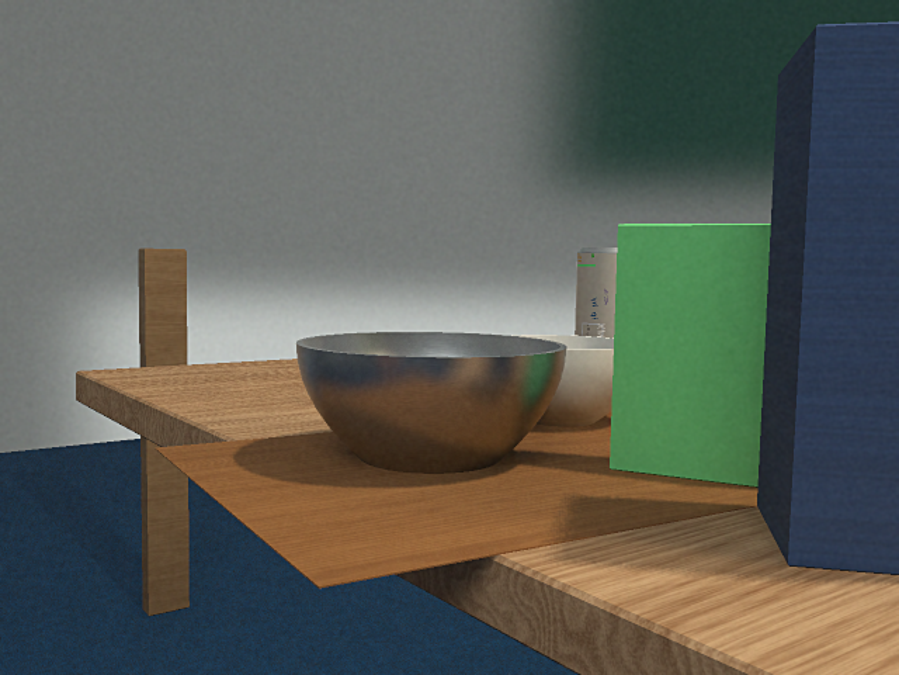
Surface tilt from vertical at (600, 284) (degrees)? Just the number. 0
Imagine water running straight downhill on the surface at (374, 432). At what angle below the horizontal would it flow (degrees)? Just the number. 55
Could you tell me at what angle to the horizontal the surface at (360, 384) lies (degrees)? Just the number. 77
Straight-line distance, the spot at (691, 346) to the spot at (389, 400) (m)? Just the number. 0.154
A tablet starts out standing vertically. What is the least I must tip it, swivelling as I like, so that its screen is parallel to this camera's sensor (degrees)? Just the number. 5
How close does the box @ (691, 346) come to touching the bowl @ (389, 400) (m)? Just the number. 0.025
